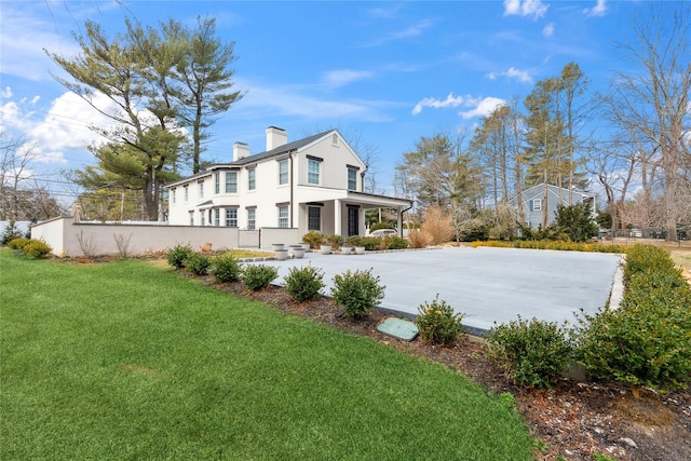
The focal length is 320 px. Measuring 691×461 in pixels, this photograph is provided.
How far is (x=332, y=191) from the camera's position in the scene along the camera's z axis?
50.7ft

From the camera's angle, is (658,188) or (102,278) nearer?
(102,278)

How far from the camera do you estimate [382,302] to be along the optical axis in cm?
484

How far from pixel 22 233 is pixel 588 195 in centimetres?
4470

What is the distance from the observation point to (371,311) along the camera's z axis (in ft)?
14.9

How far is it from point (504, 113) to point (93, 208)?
40.5 m

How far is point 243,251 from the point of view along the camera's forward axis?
12891 millimetres

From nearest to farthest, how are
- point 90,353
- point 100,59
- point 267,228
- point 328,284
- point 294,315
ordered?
point 90,353, point 294,315, point 328,284, point 267,228, point 100,59

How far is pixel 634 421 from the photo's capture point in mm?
2293

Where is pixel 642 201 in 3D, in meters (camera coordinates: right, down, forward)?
(20.56, -2.01, 21.88)

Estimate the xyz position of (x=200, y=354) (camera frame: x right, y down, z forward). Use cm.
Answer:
(-160, 137, 348)

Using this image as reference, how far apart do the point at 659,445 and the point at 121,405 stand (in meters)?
3.98

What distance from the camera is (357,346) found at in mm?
3594

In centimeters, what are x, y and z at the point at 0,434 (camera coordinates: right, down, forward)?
(-254, 150, 233)

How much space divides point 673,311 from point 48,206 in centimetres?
3623

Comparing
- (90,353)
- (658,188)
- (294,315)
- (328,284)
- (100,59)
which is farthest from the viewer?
(100,59)

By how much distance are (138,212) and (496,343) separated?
146ft

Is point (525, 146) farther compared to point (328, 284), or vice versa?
point (525, 146)

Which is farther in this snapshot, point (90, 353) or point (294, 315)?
point (294, 315)

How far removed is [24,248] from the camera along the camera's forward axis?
1101 centimetres

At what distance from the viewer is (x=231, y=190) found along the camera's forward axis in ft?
68.1

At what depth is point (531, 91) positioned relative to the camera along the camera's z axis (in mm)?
27094

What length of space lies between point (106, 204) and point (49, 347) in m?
36.7
